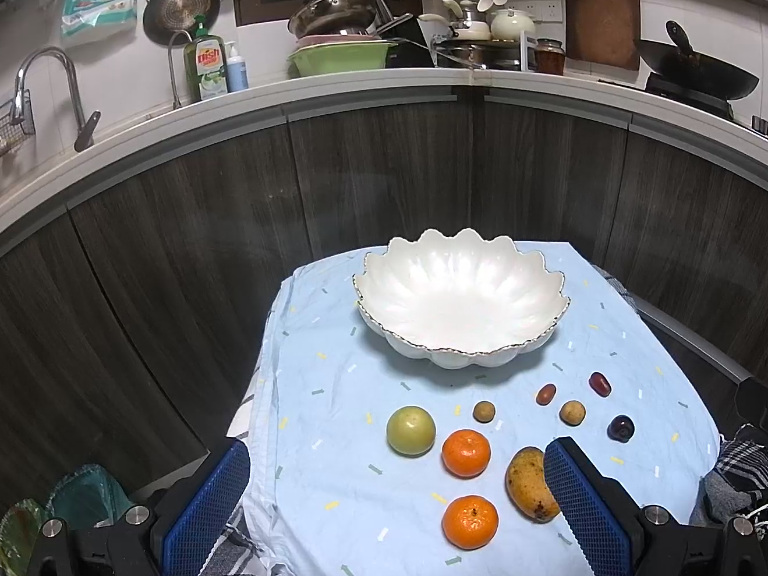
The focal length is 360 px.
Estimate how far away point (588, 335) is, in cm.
45.3
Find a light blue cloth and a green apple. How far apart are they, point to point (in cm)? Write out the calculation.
Light blue cloth: at (342, 524), depth ≈ 28.9 cm
Green apple: at (411, 430), depth ≈ 32.3 cm
Difference in the image plane ≈ 10.4 cm
Depth difference = 32.3 - 28.9 = 3.4 cm
Distance = √(difference in the image plane² + depth difference²) = √(10.4² + 3.4²) = 10.9 cm
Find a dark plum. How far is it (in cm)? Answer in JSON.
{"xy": [619, 428], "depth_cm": 32.0}
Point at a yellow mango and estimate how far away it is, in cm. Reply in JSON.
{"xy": [531, 493], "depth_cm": 26.9}
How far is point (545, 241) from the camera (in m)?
0.727
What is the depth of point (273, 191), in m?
0.565
